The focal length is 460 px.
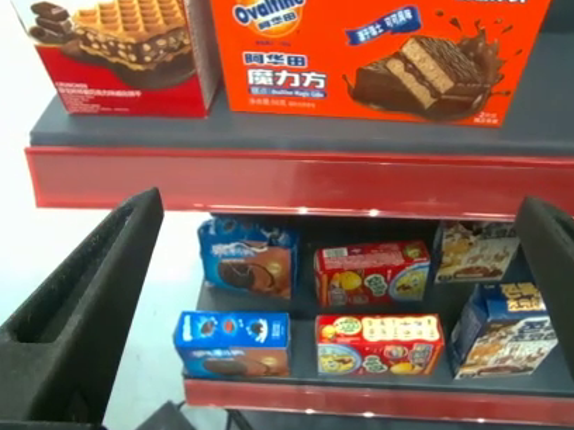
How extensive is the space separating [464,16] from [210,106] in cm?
14.9

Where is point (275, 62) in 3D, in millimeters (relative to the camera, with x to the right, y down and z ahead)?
(-6, -81, 248)

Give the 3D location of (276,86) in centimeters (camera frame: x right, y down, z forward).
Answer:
(-0.5, -7.1, 25.7)

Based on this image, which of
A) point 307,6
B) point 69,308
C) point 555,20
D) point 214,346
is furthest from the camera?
point 214,346

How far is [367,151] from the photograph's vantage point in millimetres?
250

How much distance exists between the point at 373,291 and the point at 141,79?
14.65 inches

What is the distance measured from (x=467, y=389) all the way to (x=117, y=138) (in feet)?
1.461

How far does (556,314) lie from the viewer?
10.5 centimetres

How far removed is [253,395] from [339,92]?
38.8 cm

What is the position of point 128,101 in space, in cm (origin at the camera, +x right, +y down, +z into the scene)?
(-9.4, -6.8, 28.1)

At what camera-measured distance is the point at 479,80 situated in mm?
233

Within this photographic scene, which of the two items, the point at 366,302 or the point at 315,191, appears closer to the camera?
the point at 315,191

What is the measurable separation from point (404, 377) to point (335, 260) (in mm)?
153

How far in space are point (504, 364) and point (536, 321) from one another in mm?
88

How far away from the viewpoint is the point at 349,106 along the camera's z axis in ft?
0.843

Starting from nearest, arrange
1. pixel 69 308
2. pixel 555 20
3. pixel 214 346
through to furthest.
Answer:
pixel 69 308 → pixel 555 20 → pixel 214 346

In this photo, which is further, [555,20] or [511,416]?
[511,416]

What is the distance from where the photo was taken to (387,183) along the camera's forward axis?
9.66 inches

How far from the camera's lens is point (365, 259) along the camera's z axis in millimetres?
518

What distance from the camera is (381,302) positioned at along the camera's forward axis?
1.826ft

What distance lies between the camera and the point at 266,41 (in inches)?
9.46

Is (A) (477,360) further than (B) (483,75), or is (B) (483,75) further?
(A) (477,360)

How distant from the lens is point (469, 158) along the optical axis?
23.7cm
